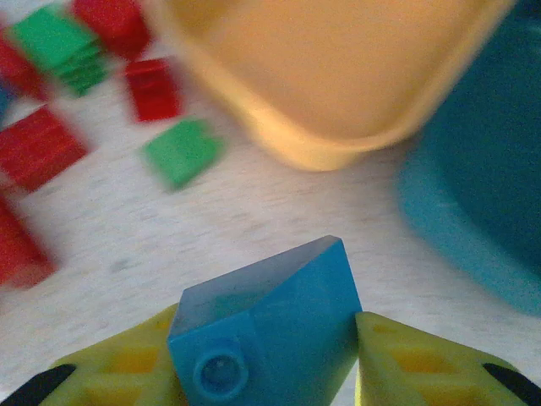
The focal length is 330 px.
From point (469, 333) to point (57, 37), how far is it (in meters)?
0.31

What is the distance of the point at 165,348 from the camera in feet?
0.23

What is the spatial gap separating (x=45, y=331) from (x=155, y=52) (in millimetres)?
191

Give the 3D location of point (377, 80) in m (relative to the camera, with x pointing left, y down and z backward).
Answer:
(-0.077, -0.091, -0.239)

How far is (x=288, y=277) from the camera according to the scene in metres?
0.07

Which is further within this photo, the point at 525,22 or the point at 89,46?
the point at 525,22

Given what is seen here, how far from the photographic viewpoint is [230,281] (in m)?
0.08

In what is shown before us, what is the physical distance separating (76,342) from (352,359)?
169mm

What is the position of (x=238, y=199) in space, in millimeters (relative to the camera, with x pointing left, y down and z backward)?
(21, -5, -213)

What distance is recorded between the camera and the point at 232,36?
238mm

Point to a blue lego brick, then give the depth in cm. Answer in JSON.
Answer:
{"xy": [266, 325], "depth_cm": 6.4}

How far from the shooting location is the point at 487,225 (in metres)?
0.22

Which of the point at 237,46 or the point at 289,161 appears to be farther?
the point at 237,46

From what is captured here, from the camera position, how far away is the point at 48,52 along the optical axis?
194 millimetres

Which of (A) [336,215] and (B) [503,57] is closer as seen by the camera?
(A) [336,215]

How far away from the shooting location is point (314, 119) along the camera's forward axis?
8.97 inches

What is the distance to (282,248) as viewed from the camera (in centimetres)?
20.8

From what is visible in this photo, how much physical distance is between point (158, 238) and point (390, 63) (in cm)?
20.5
